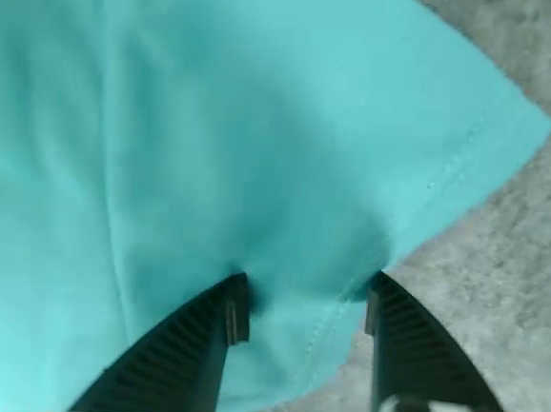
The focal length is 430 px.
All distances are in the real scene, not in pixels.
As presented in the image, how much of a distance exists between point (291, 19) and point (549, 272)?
0.337ft

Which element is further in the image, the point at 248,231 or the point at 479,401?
the point at 248,231

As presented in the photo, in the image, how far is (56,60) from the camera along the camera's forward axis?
0.329 ft

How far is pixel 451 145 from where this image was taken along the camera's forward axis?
0.336ft

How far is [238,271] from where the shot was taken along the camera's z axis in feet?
0.41

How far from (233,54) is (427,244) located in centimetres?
7.1

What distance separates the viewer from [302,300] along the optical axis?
0.12 m

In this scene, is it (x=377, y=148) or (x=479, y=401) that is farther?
(x=377, y=148)

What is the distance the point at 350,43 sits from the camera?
0.09m

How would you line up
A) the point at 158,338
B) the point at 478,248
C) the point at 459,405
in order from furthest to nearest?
1. the point at 478,248
2. the point at 158,338
3. the point at 459,405

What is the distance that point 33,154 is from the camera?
10.9 cm

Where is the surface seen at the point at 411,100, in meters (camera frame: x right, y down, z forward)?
(0.031, -0.024, 0.099)

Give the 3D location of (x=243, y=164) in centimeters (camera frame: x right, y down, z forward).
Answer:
(-0.8, -1.1, 11.0)

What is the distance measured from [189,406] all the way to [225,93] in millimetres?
69

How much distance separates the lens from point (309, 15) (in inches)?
3.61

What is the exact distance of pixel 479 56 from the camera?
0.10 meters

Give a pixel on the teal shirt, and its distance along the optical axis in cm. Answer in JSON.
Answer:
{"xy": [209, 147], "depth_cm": 10.8}
